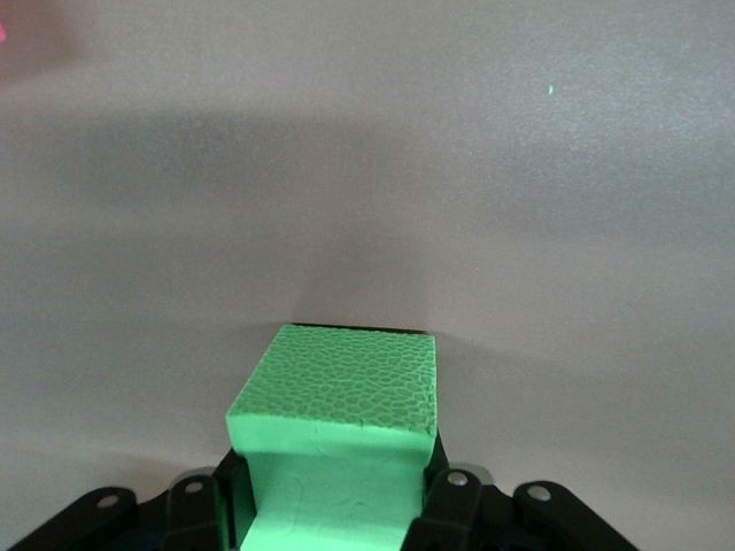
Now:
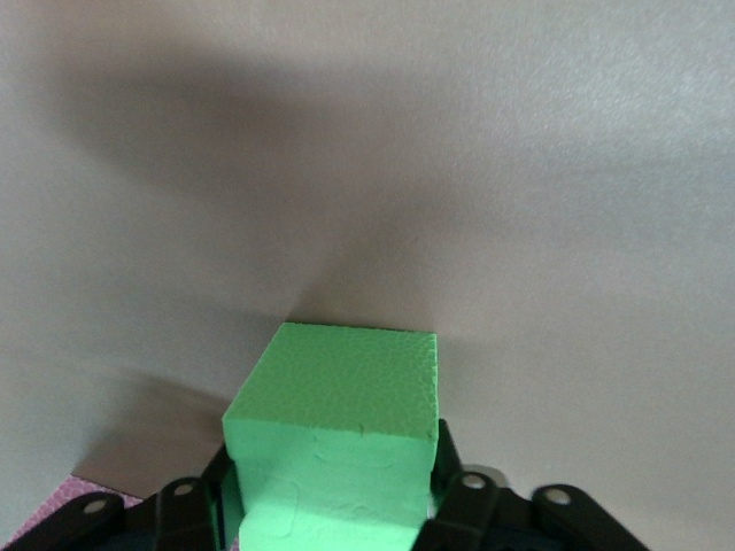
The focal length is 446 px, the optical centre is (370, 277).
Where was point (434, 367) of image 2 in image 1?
moved
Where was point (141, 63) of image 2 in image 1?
[100, 189]
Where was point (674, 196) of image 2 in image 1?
[566, 258]
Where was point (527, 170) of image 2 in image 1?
[440, 248]
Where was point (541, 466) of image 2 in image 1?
hidden
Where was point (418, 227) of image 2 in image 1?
[355, 304]
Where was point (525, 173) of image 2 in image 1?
[439, 251]
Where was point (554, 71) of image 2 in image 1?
[449, 168]
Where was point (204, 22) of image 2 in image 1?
[152, 152]
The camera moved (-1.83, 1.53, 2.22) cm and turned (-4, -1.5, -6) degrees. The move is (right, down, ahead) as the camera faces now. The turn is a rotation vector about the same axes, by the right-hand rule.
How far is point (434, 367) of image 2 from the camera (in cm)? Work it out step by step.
In image 1: it moved, so can't triangulate
Estimated depth ~ 14.7 cm
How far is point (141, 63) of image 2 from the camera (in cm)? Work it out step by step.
In image 1: (100, 189)
Lens distortion: small
Without the rotation = (100, 189) rotated by (4, 1.5, 6) degrees = (123, 130)
Disparity in y = 130 - 63 = 67 px
Pixels from centre = 130 - 277 = -147 px
Depth = (focal length * move down - pixels from centre * move ahead) / disparity = (446 * 1.53 - (-147) * 2.22) / 67 = (682.38 - (-326.34)) / 67 = 1008.72 / 67 = 15.1 cm
